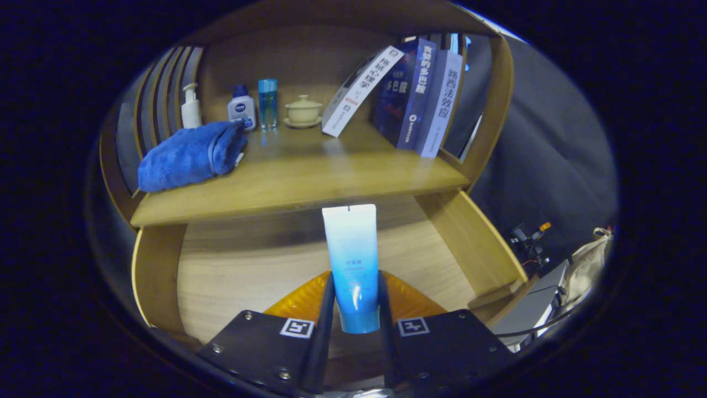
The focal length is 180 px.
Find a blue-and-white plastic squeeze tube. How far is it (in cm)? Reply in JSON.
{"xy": [351, 265], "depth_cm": 12.1}
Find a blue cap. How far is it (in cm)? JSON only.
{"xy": [240, 90], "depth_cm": 23.8}
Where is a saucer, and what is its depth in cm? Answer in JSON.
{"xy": [302, 125], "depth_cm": 32.5}
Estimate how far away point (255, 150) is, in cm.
25.2
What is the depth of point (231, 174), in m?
0.193
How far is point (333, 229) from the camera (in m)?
0.122
